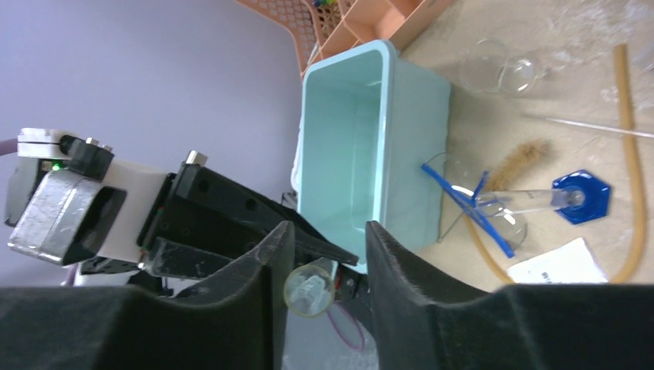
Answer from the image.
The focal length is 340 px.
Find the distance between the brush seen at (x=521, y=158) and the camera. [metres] Roughly 0.40 metres
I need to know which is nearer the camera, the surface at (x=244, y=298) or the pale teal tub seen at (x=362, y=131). The surface at (x=244, y=298)
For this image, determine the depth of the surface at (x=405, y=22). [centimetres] Roughly 50 centimetres
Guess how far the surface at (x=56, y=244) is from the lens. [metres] Roughly 0.15 metres
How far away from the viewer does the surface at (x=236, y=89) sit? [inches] Roughly 31 inches
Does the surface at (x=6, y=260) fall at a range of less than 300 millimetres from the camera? No
